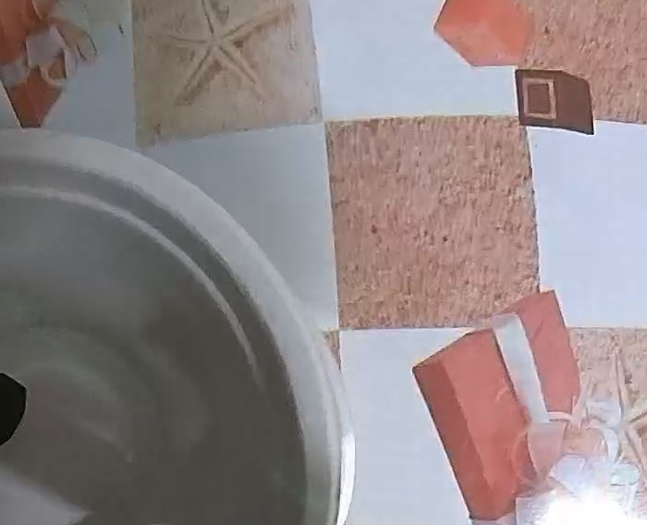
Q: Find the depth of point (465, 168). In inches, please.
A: 7.1 inches
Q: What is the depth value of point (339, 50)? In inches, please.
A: 7.3 inches
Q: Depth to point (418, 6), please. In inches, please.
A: 7.2 inches
